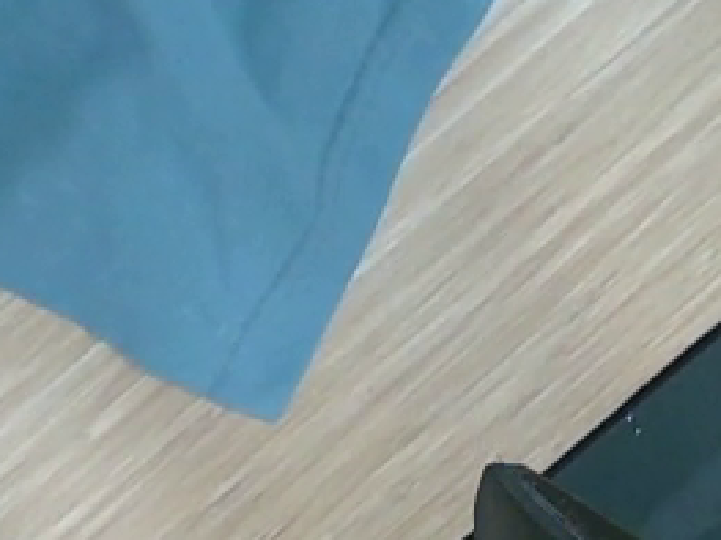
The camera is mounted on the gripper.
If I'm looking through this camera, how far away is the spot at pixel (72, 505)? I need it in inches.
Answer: 12.8 inches
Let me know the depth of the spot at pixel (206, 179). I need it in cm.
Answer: 31.1 centimeters
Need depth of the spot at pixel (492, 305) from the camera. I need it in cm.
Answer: 35.1 centimeters
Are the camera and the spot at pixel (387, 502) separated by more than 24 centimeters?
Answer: yes
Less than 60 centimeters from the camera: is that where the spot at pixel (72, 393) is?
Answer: yes
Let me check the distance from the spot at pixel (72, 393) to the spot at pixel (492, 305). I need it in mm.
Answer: 135 millimeters
